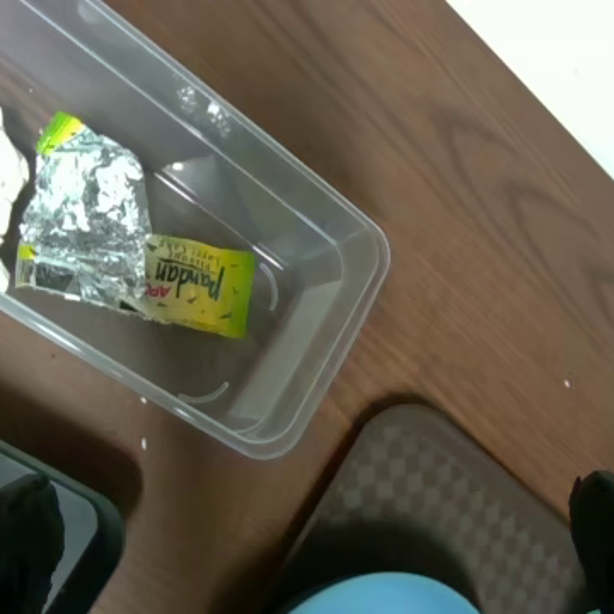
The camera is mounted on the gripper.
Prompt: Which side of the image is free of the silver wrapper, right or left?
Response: right

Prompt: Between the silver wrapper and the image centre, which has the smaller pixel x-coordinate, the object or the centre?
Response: the object

